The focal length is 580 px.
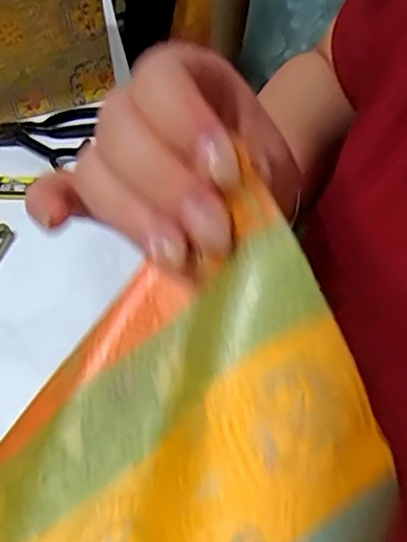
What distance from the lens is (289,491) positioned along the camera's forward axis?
156mm

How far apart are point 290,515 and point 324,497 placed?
11 millimetres

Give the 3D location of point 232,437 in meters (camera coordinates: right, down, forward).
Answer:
(0.008, 0.047, 0.160)

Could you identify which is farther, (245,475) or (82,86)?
(82,86)

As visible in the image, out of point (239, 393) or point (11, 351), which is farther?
point (11, 351)

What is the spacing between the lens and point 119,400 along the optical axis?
182 millimetres

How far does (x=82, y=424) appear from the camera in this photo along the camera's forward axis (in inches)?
7.03

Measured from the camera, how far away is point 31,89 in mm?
585

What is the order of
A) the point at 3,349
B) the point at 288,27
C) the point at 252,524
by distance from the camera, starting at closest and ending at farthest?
1. the point at 252,524
2. the point at 3,349
3. the point at 288,27

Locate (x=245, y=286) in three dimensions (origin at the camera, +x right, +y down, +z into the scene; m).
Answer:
(0.012, 0.005, 0.170)

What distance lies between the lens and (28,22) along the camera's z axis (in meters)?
0.533

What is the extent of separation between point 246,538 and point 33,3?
0.510 meters

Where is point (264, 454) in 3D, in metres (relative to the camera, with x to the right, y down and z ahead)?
(0.016, 0.051, 0.158)

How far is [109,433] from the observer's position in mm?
179

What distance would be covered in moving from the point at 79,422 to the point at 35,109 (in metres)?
0.496

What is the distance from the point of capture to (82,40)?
1.859ft

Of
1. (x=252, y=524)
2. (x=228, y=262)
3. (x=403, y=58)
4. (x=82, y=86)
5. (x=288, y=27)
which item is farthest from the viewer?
(x=288, y=27)

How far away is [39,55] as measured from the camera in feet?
1.852

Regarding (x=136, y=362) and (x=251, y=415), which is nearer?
(x=251, y=415)

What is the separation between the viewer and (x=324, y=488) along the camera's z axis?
15.9cm

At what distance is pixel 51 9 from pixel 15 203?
0.181 m

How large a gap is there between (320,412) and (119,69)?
1.746 feet

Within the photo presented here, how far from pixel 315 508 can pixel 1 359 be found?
0.318 metres
